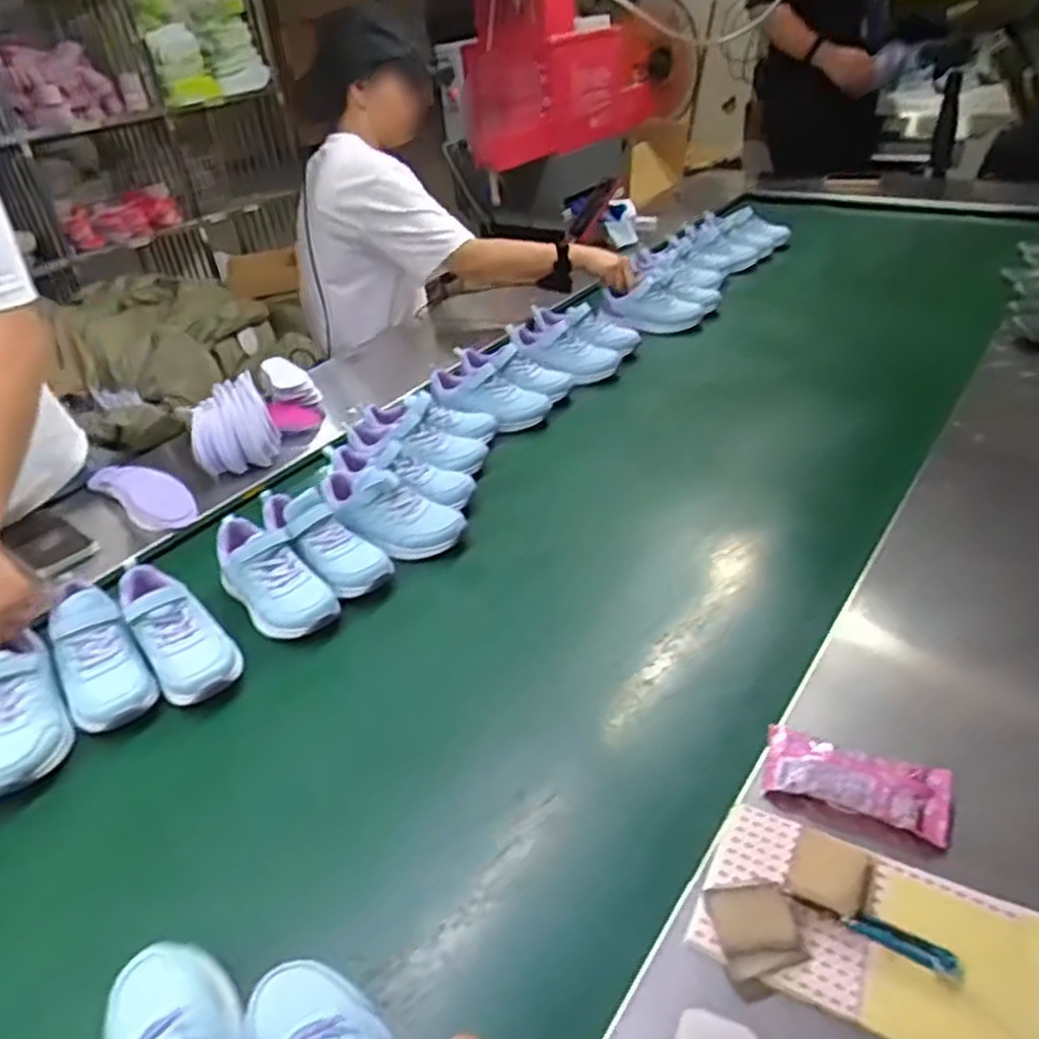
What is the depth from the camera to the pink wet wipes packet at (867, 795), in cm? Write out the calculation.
Edges: (763, 761), (953, 812)
Real span parallel to the image plane: about 15.5 cm
Span in pixels = sqrt((953 - 763)^2 + (812 - 761)^2) = 197 px
Focal length: about 770 px
Distance from the camera = focal length * real span / span in pixels = 770 * 15.5 / 197 = 60.6 cm
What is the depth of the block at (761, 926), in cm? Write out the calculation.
Edges: (734, 886), (767, 976)
Real span parallel to the image plane: about 6.5 cm
Span in pixels = sqrt((767 - 734)^2 + (976 - 886)^2) = 96 px
Distance from the camera = focal length * real span / span in pixels = 770 * 6.5 / 96 = 52.1 cm
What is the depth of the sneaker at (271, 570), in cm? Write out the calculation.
Edges: (223, 520), (316, 632)
Real span parallel to the image plane: about 16.8 cm
Span in pixels = sqrt((316 - 223)^2 + (632 - 520)^2) = 146 px
Distance from the camera = focal length * real span / span in pixels = 770 * 16.8 / 146 = 88.6 cm
